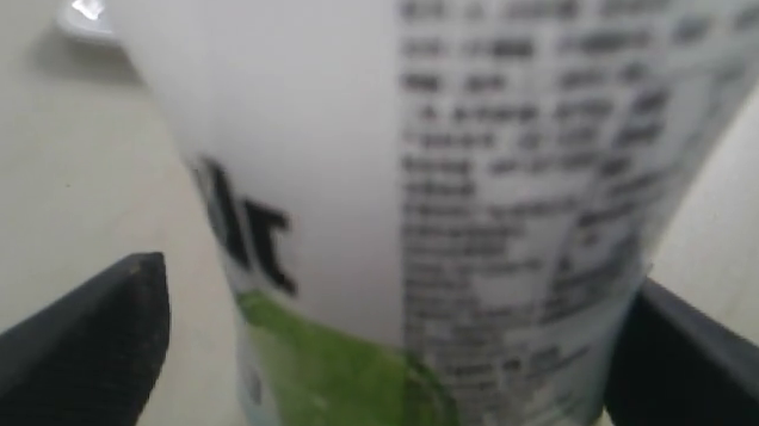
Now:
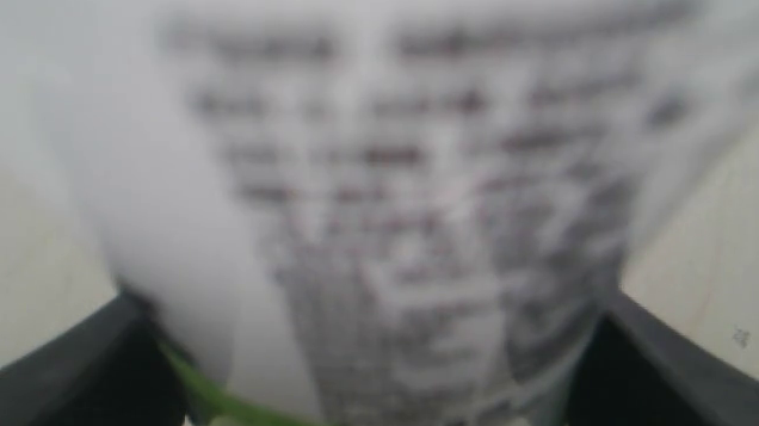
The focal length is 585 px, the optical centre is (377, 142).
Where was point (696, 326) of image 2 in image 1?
[734, 326]
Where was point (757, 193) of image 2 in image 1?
out of view
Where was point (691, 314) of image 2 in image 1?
[730, 315]
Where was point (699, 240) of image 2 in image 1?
[740, 254]
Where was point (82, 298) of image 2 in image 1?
[178, 254]
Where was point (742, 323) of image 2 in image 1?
out of view
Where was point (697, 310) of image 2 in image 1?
[736, 313]
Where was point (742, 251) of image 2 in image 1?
out of view
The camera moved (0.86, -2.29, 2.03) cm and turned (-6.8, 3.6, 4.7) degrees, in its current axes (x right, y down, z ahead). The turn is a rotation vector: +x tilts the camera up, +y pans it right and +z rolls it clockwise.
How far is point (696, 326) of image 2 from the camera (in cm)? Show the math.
Same point in image 1: (734, 326)
Lens distortion: small
Without the rotation = (734, 326) rotated by (6.8, -3.6, -4.7) degrees = (687, 221)
Parallax in y = 221 − 326 = -105 px
Pixels from centre = 221 − 142 = 79 px
Depth = (focal length × move down − pixels from centre × move ahead) ÷ parallax = (585 × (-2.29) − 79 × 2.03) ÷ (-105) = (-1339.65 − 160.37) ÷ (-105) = -1500.02 ÷ (-105) = 14.3 cm
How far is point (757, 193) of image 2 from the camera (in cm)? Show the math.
Same point in image 1: out of view, so can't triangulate
Depth ≈ 16.8 cm
